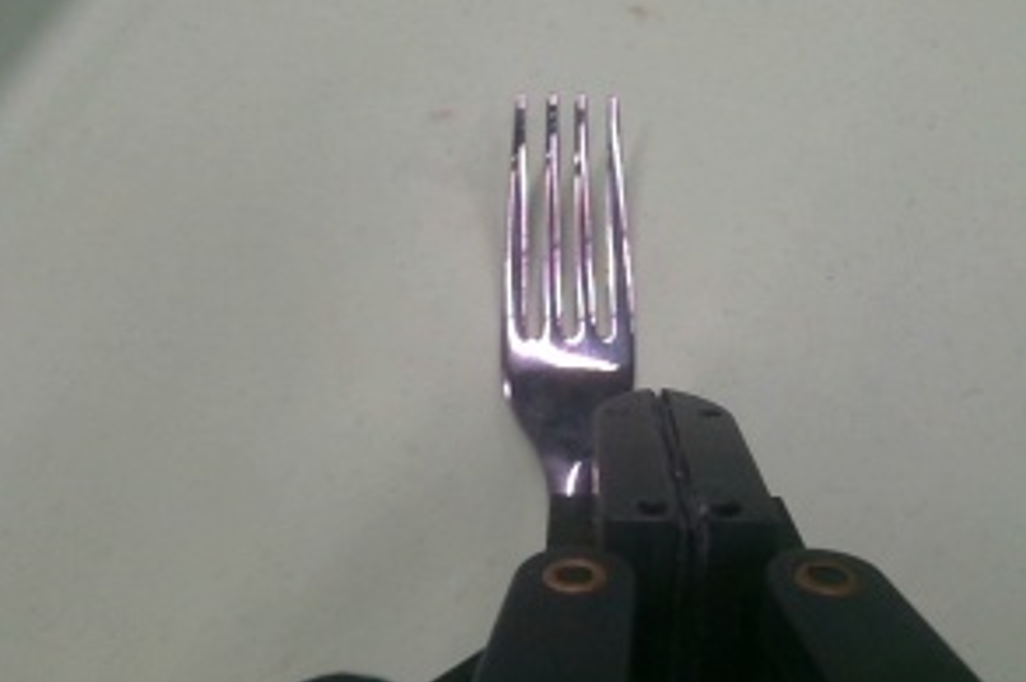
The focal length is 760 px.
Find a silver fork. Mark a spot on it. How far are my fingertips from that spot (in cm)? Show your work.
Where the fingertips would meet: pixel (643, 463), depth ≈ 11.4 cm
Silver fork: pixel (569, 351), depth ≈ 14.1 cm
Forward = object depth - fingertip depth = 14.1 - 11.4 = 2.7 cm
Right of the fingertips ≈ -1.1 cm
Down from the fingertips ≈ -1.9 cm
Straight-line distance = √(forward² + right² + down²) = √(2.7² + (-1.1)² + (-1.9)²) = 3.5 cm
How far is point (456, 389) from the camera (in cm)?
13.9
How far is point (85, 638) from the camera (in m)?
0.12
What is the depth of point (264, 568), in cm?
12.9
